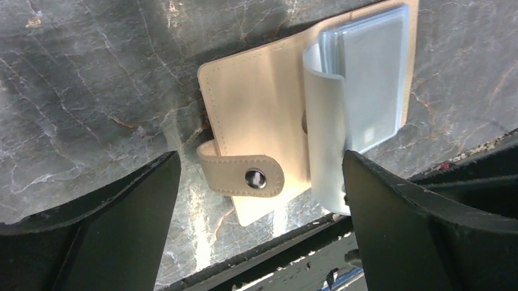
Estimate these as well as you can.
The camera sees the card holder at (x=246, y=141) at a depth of sixteen centimetres.
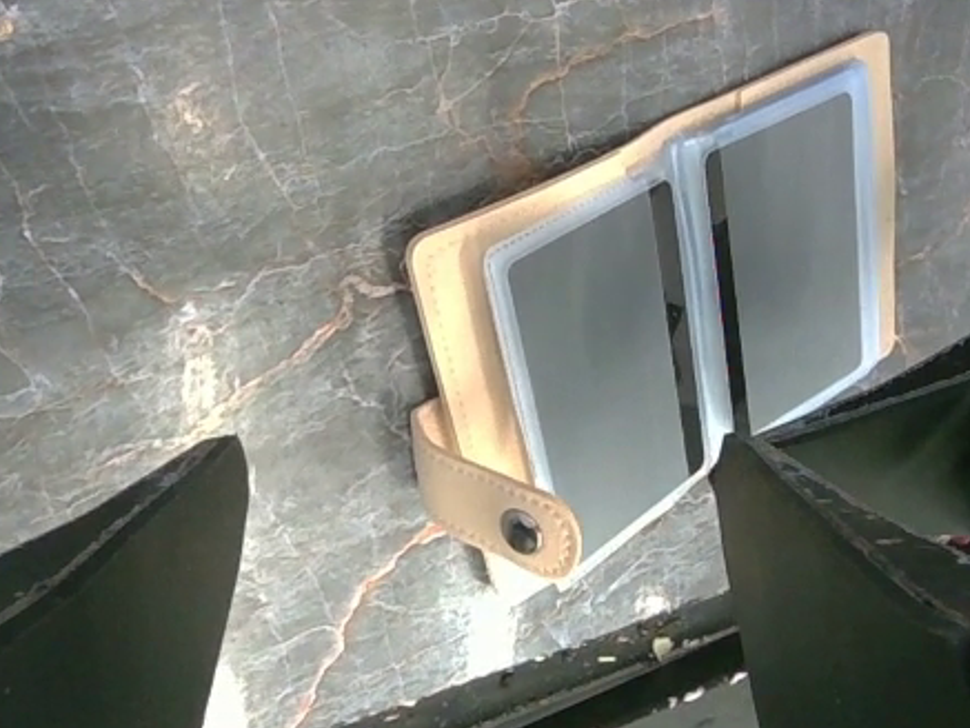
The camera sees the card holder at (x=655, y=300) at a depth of twenty-four centimetres.
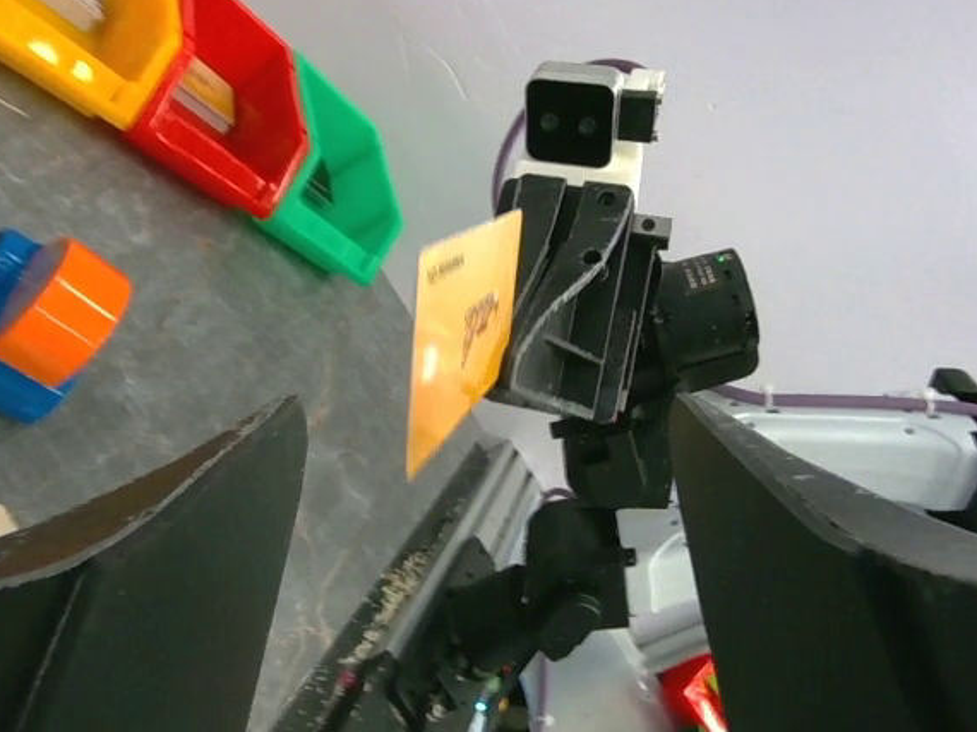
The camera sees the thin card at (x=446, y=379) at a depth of nineteen centimetres.
